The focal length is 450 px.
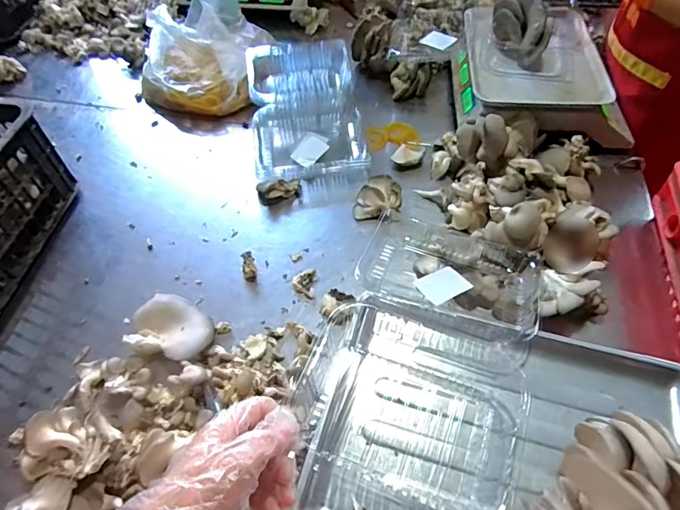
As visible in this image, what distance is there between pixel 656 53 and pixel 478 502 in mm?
765

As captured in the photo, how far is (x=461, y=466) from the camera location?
405 millimetres

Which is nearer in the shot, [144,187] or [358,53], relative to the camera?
[144,187]

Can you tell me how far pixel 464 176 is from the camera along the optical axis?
0.710m

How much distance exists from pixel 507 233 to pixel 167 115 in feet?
2.162

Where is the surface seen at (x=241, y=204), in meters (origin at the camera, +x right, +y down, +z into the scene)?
(-0.160, -0.082, 0.734)

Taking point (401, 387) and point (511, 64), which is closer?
point (401, 387)

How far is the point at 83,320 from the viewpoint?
635 mm

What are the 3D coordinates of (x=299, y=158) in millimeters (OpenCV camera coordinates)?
(-68, -163, 758)

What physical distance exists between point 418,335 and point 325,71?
0.599m

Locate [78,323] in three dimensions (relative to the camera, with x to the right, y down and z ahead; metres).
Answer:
(-0.369, 0.097, 0.633)

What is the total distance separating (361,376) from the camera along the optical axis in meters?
0.444

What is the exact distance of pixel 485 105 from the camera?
0.742m

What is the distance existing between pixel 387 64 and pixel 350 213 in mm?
352

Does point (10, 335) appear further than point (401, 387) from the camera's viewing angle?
Yes

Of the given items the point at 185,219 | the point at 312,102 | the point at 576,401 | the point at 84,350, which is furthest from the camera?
the point at 312,102

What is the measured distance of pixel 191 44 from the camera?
84.3 cm

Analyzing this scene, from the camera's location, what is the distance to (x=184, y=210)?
2.409 feet

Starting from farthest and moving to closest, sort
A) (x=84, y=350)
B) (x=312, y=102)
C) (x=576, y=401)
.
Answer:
(x=312, y=102) → (x=84, y=350) → (x=576, y=401)

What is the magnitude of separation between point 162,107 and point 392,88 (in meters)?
0.444

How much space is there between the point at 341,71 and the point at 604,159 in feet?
1.645

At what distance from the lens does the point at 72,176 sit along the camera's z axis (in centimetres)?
74.5

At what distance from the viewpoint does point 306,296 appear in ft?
2.071
